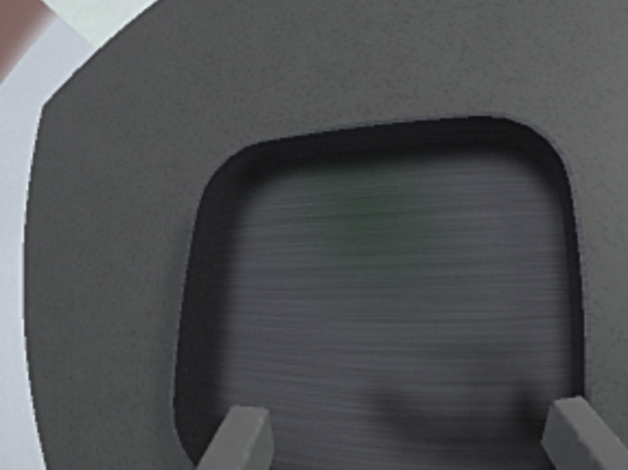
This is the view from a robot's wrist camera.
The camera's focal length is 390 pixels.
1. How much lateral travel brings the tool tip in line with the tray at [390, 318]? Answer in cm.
My estimate is 0.3 cm to the left.
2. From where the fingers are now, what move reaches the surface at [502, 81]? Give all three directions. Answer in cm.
I'd say 5.2 cm to the right, 10.7 cm up and 10.2 cm forward.
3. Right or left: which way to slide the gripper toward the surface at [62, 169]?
Left, I think.
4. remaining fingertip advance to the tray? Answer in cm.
The tray is 6.3 cm ahead.
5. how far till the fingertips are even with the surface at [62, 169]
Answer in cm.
19.0 cm more.
